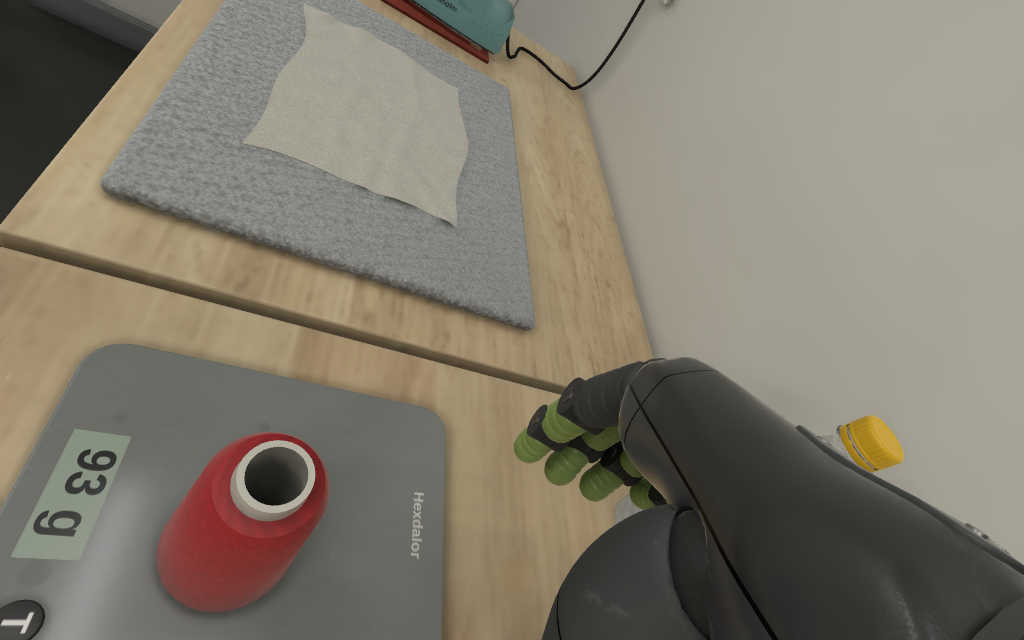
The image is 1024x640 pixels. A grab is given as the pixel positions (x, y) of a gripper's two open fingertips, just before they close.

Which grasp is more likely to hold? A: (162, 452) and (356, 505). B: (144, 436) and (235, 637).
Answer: A

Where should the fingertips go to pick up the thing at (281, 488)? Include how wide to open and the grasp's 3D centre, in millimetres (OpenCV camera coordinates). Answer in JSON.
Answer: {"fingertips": [[168, 470], [329, 548]], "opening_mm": 70, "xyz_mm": [-104, 77, 200]}

